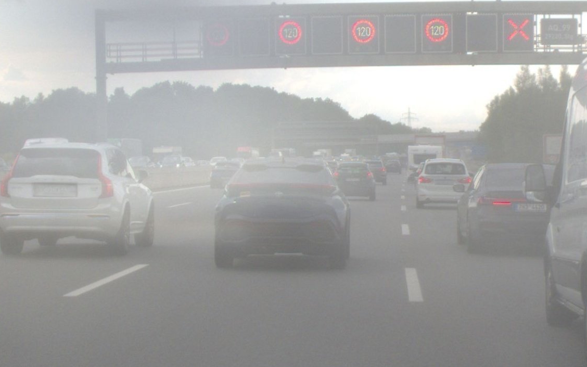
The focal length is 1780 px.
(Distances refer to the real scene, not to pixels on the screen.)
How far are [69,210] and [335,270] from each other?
4.64 meters

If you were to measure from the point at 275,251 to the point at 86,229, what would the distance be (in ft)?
12.5

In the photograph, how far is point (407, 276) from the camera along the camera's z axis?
23814 millimetres

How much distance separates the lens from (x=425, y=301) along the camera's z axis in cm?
1964

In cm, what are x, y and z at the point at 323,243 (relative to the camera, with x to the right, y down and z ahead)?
(38, 77, 2290)

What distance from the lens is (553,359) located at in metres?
14.1

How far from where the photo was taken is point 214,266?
2286cm

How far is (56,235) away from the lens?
25.4 meters

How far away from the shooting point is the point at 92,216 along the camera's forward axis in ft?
83.7

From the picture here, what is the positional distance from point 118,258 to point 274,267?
3.59 metres

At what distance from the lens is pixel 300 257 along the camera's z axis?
22821 millimetres

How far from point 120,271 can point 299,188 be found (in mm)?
3376

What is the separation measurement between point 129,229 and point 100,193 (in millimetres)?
1133

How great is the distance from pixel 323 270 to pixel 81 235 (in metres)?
4.26

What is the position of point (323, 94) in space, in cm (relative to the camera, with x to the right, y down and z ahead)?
(38, -113, 2284)

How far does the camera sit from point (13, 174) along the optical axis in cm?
2558

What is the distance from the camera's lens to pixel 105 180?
25628 millimetres

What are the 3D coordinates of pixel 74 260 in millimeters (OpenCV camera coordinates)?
(-3125, 1082, 25489)
